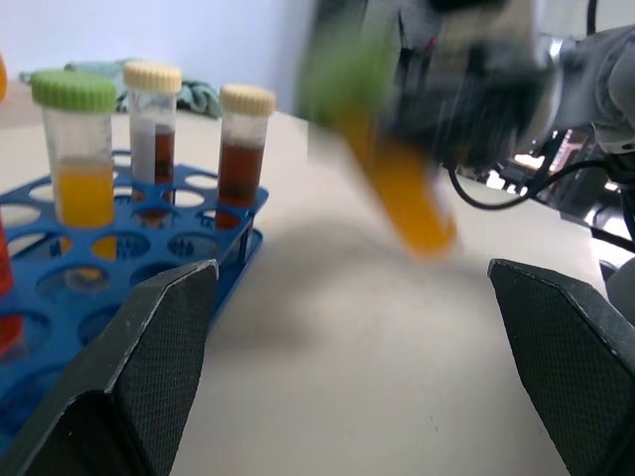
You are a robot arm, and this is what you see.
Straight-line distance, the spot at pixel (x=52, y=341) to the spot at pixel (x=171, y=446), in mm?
I'd say 96mm.
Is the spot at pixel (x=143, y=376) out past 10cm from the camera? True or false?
false
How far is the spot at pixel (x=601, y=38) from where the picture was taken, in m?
0.225m from the camera.
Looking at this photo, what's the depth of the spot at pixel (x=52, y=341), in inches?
I'd say 5.4in.
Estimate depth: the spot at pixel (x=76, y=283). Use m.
Roughly 0.179m from the viewpoint.
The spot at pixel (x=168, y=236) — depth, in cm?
The depth is 21.1cm.
